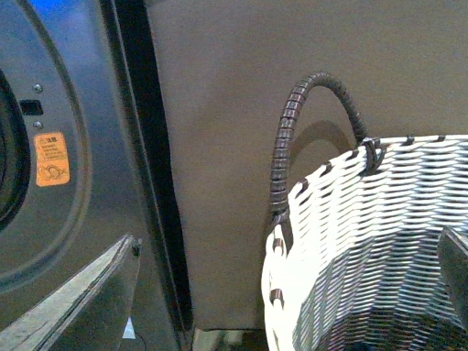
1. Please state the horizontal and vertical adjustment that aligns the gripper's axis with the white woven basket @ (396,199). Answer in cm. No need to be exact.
15 cm right, 16 cm down
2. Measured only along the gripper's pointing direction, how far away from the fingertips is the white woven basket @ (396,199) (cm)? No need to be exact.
23 cm
